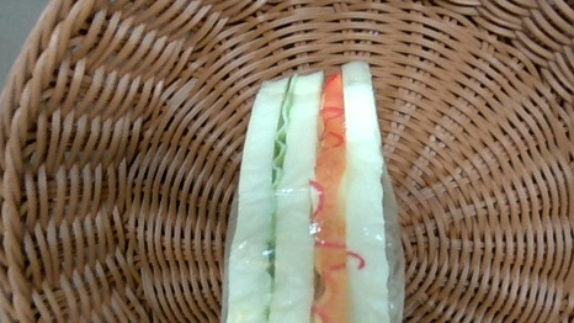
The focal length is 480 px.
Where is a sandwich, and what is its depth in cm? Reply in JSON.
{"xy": [306, 305], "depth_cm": 13.5}
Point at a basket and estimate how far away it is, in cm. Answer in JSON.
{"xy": [554, 157], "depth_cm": 21.3}
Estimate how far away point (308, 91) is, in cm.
17.2
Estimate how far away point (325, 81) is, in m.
0.176
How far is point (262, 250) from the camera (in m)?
0.145
